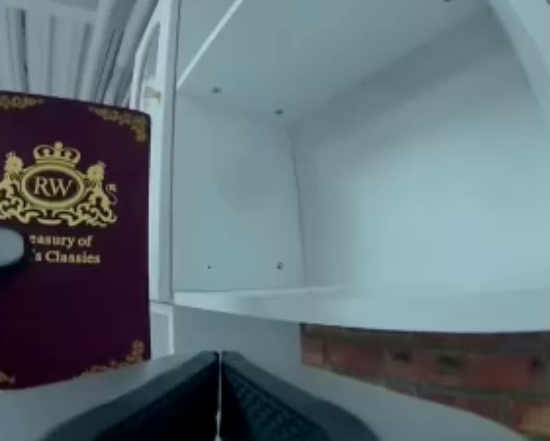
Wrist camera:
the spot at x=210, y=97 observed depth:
17.5 in
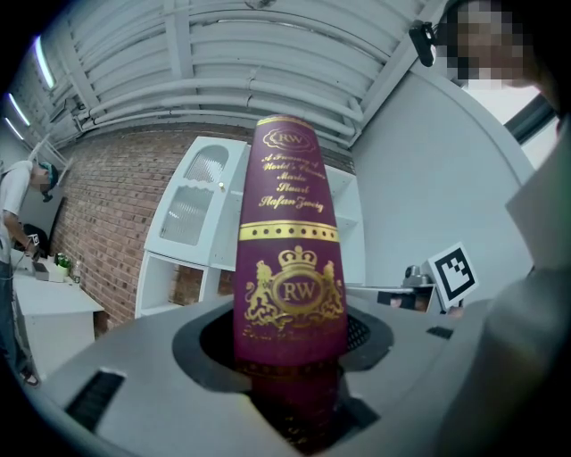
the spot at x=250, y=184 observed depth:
3.2 in
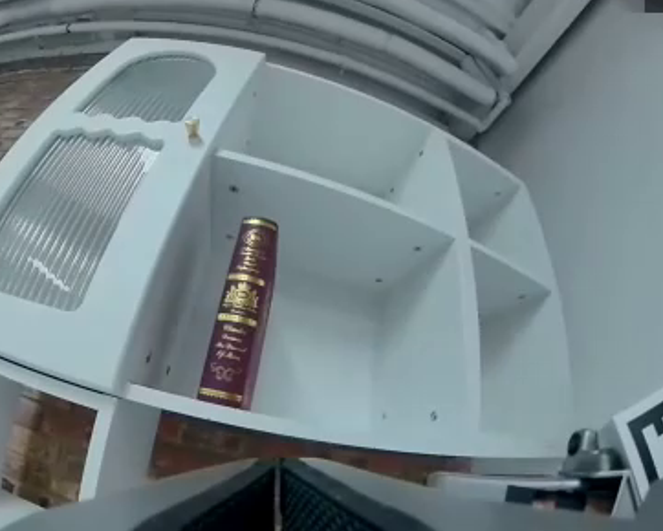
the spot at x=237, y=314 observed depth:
10.6 in
